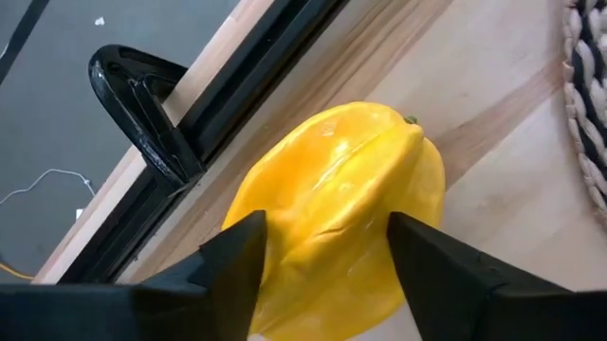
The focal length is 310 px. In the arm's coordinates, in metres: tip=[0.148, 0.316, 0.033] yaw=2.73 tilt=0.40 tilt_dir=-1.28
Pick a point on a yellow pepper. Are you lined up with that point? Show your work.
Yellow pepper: at (342, 189)
Going straight down, the gripper lands at: (333, 226)
Offset right in the picture ≈ 0.004 m
Offset up in the picture ≈ 0.014 m
Picture right, in the arm's axes = (cos(yaw), sin(yaw)) = (cos(2.73), sin(2.73)) = (-0.916, 0.400)
Picture up, in the arm's axes = (-sin(yaw), cos(yaw)) = (-0.400, -0.916)
Move = offset right · picture right + offset up · picture up = 0.004 · (-0.916, 0.400) + 0.014 · (-0.400, -0.916) = (-0.009, -0.011) m
Goal = tip + move = (0.148, 0.316) + (-0.009, -0.011) = (0.139, 0.305) m
Distance to move = √((-0.009)² + (-0.011)²) = 0.014 m
Lined up (within 0.02 m)? 0.014 < 0.02, so yes
